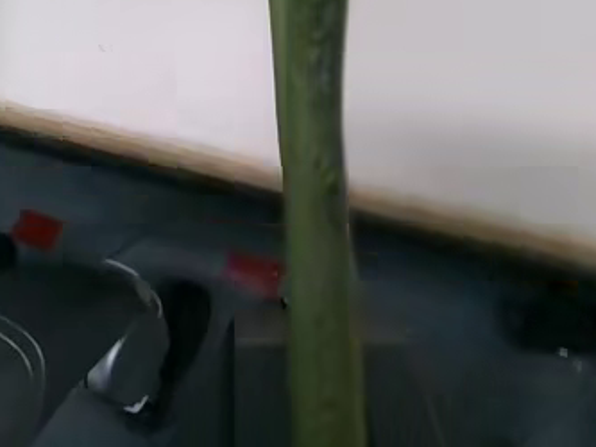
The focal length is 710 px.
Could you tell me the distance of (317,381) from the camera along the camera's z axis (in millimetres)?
63

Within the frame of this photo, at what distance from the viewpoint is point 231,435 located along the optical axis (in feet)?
0.220

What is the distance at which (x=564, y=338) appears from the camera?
25.80 inches

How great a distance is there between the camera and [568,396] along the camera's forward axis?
78.7 cm

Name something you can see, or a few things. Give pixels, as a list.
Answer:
- wire (315, 181)

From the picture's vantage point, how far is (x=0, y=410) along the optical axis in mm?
306

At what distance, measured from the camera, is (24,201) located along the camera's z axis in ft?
2.673
